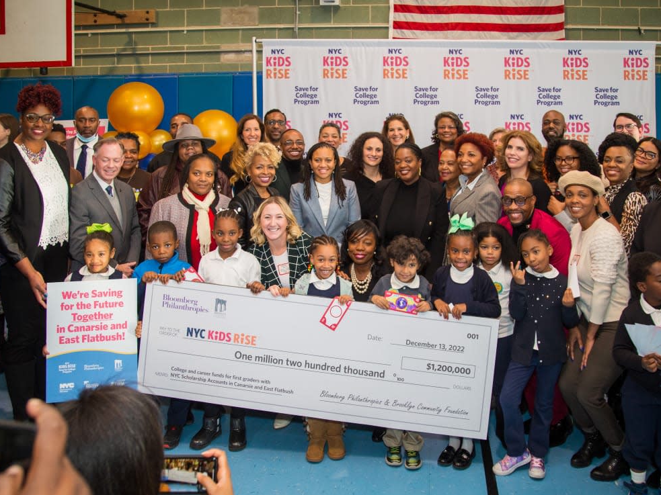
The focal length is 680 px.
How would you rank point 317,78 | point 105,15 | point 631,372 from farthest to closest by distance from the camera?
point 105,15 → point 317,78 → point 631,372

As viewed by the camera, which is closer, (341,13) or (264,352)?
(264,352)

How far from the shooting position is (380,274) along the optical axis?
486cm

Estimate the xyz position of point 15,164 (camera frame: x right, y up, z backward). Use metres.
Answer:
(-2.06, 0.54, -4.37)

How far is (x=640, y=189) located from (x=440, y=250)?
1438 mm

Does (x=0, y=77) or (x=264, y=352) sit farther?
(x=0, y=77)

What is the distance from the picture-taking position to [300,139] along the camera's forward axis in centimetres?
600

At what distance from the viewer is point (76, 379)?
14.4ft

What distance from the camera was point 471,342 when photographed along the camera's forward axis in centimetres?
424

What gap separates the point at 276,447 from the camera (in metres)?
4.68

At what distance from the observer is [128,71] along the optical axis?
10435 millimetres

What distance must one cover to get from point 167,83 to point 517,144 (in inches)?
250

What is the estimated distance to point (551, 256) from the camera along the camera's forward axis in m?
4.60

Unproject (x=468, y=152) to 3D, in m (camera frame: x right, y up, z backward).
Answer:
(1.05, 0.73, -5.24)

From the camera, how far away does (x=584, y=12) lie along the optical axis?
9.77 m

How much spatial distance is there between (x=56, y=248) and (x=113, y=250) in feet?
1.26

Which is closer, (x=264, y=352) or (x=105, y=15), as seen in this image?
(x=264, y=352)

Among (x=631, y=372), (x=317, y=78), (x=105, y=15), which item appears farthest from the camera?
(x=105, y=15)

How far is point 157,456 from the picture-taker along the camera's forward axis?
141 centimetres

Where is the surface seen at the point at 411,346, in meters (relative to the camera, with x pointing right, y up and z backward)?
(0.51, -0.62, -4.27)

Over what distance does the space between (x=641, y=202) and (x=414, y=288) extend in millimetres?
1588

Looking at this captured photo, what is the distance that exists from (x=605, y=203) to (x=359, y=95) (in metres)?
4.74

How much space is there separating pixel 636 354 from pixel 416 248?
1447mm
